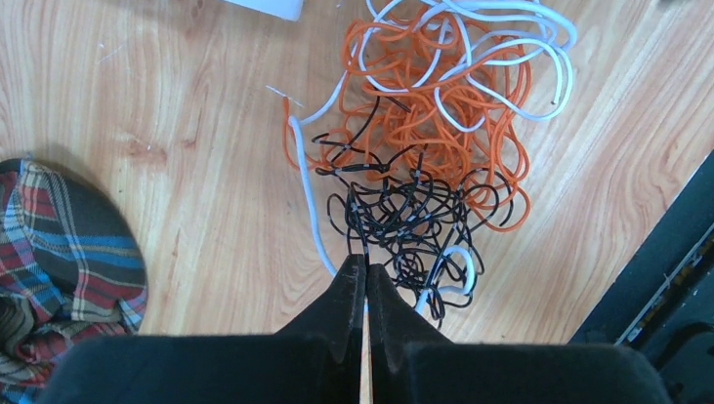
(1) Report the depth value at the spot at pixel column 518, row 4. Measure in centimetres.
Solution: 19.1 cm
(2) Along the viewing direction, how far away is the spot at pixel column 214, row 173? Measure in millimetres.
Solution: 253 mm
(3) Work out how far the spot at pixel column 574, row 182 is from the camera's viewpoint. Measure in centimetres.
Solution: 22.0 cm
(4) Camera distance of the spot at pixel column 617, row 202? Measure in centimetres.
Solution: 21.9 cm
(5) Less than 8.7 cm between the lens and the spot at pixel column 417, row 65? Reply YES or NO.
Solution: NO
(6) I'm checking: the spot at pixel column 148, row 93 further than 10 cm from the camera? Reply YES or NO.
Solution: YES
